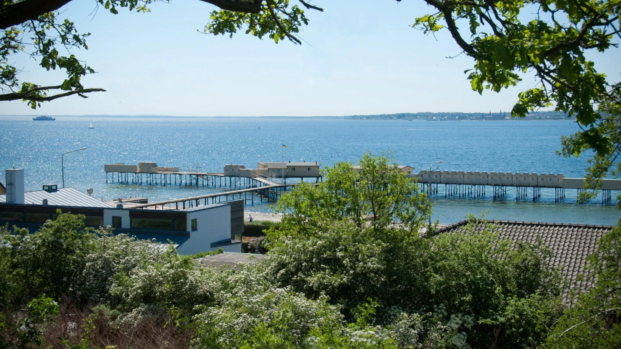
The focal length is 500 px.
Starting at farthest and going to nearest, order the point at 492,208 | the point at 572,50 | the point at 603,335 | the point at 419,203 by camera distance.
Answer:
the point at 492,208 > the point at 419,203 > the point at 603,335 > the point at 572,50

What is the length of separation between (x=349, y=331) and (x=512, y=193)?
71009 mm

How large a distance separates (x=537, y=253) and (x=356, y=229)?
4.32m

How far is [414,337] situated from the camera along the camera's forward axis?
26.0 feet

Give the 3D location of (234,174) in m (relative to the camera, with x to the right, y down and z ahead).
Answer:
(-11.99, 0.00, 78.69)

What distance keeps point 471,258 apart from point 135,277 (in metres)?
7.12

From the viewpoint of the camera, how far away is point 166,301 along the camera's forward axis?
9617 mm

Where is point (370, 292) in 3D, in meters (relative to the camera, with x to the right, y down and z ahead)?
(1.16, 2.27, 9.57)

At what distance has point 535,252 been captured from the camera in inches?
457

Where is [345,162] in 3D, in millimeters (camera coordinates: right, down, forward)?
(1270, -425, 17938)

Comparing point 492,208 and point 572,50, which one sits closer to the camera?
point 572,50

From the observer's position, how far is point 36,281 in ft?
37.9

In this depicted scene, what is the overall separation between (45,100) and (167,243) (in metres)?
15.2

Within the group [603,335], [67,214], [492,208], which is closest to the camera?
[603,335]

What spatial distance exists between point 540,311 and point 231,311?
5.56 metres

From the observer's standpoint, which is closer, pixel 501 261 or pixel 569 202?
pixel 501 261

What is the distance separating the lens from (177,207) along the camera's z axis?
28.8 metres

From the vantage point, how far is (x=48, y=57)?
6.44 metres

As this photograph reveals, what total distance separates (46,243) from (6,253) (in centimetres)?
94

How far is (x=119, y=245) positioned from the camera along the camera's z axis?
12.7 meters

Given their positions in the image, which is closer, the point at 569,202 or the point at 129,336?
the point at 129,336

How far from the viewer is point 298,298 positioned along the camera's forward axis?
7578 mm

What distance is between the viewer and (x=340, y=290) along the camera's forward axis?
384 inches
